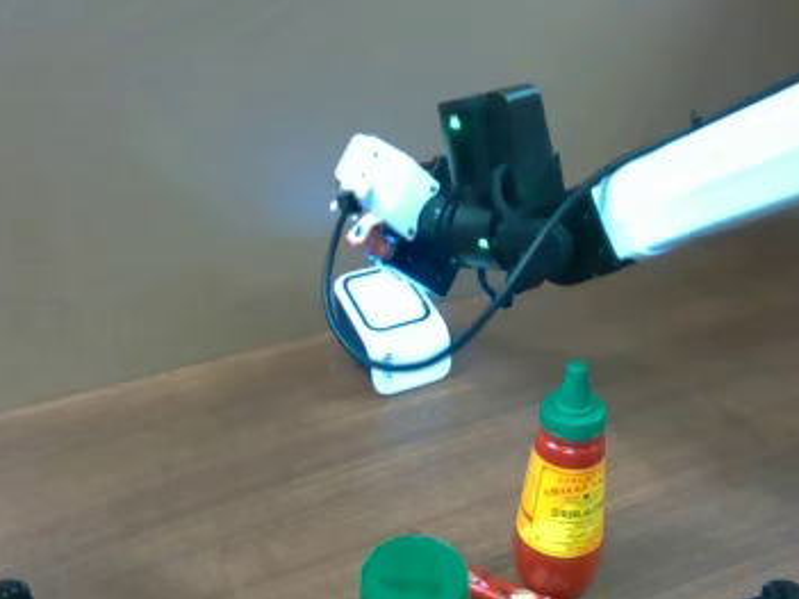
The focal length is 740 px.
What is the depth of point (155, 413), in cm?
72.2
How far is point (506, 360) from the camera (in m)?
0.78
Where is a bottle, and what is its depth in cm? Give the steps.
Location: (563, 499)
Endpoints: (527, 479), (604, 483)
Span in the image = √((604 − 527)² + (483 − 479)²) = 77 px
True span ≈ 4.9 cm
Depth = focal length × true span / span in the image = 740 × 4.9 / 77 = 47.1 cm
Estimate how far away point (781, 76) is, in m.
0.97
